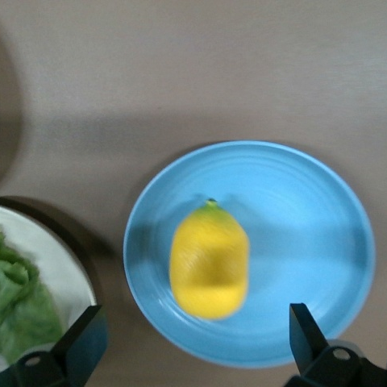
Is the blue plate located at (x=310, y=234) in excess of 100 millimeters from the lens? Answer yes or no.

Yes.

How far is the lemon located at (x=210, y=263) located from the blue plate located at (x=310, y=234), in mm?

89 millimeters.

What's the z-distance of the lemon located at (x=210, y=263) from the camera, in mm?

210 millimeters.

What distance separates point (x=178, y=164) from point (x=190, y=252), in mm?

64 millimeters.

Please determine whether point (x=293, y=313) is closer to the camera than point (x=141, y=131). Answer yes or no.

Yes.

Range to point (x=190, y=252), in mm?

212 millimeters.

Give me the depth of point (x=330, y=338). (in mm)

245 millimeters.

